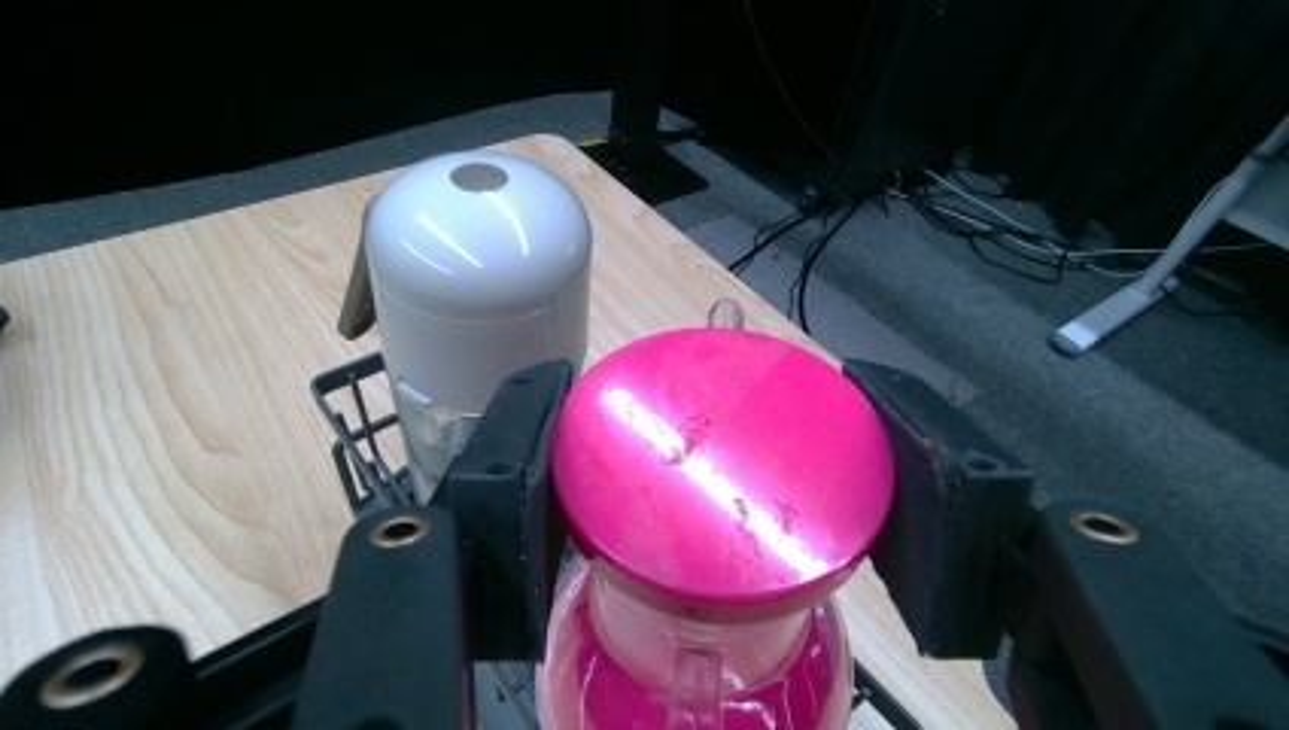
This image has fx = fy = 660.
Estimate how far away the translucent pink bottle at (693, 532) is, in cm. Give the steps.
True span ≈ 3.1 cm
Opposite edges: (570, 524), (870, 544)
Apparent span = √((870 − 570)² + (544 − 524)²) = 301 px
Distance = focal length × true span / apparent span = 660 × 3.1 / 301 = 6.8 cm
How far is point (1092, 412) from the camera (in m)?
1.36
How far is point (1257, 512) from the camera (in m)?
1.23
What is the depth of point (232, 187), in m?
1.44
